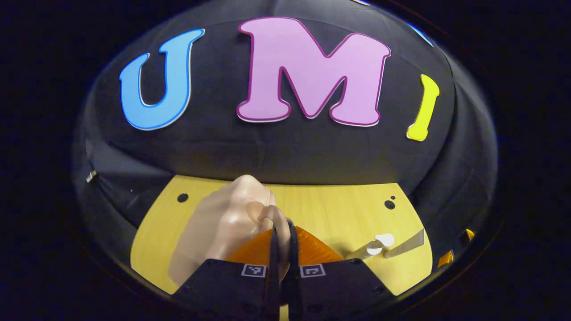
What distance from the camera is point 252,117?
0.308 m

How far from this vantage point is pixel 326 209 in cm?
45.7

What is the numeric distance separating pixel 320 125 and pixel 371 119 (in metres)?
0.151

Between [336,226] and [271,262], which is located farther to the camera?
[336,226]

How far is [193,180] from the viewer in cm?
51.6

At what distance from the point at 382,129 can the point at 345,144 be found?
0.132 metres

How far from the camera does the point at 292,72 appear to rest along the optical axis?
0.779 feet

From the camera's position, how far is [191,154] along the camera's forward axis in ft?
1.272

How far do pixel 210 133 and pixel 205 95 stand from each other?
12.0 centimetres

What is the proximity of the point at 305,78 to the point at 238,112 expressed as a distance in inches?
6.81

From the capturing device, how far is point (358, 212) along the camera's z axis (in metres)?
0.441

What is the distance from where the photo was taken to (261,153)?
1.319 ft

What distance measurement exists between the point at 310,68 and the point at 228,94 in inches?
7.43

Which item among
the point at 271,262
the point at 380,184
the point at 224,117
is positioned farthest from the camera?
the point at 380,184

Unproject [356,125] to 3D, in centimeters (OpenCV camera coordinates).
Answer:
(18.6, -11.7, 33.3)

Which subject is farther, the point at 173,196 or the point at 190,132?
the point at 173,196

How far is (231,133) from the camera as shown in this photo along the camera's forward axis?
0.340 meters

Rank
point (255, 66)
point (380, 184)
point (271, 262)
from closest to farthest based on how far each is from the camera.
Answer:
point (271, 262) < point (255, 66) < point (380, 184)

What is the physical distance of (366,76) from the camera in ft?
0.772

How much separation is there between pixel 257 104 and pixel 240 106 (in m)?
0.040

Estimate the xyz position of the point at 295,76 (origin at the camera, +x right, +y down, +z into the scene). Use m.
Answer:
(0.021, -0.207, 0.245)

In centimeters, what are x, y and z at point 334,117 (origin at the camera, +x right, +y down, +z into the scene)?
(11.8, -13.0, 31.7)

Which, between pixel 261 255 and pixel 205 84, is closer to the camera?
pixel 261 255
